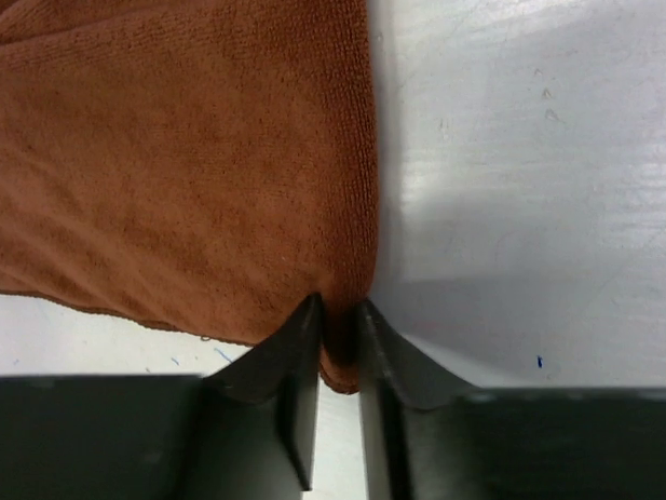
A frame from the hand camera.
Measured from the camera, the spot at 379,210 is 13 cm away.
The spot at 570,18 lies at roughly 9 cm from the camera.
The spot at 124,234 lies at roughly 18 cm from the camera.
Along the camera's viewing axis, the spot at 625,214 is 10 cm out.
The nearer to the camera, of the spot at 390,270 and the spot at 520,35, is the spot at 520,35.
